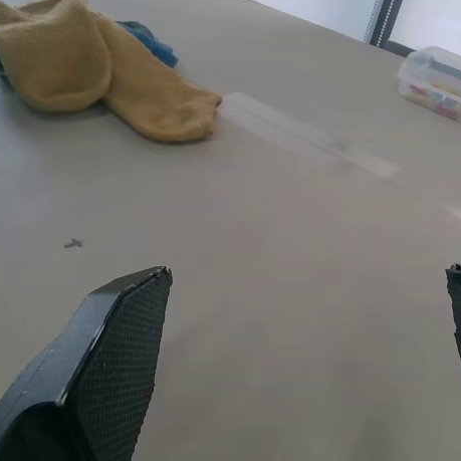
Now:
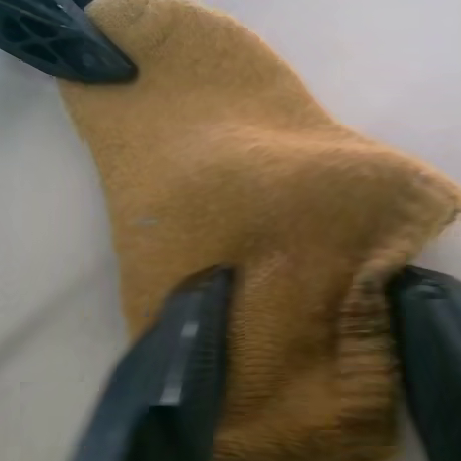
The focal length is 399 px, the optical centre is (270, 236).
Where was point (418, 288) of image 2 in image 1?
on the gripper
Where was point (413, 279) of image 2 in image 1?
on the gripper
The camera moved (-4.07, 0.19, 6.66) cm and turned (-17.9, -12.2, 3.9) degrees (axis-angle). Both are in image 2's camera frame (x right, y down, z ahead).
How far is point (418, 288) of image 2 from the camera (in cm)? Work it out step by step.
Match in image 1: it moves with the camera, so can't triangulate
Depth ≈ 7.3 cm
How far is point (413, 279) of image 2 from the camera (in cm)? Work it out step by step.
Match in image 1: it moves with the camera, so can't triangulate
Depth ≈ 7.6 cm
